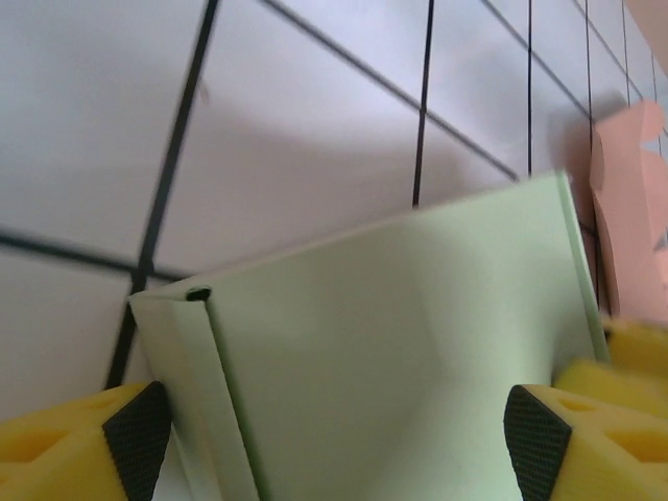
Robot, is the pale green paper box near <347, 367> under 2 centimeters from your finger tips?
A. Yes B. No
A
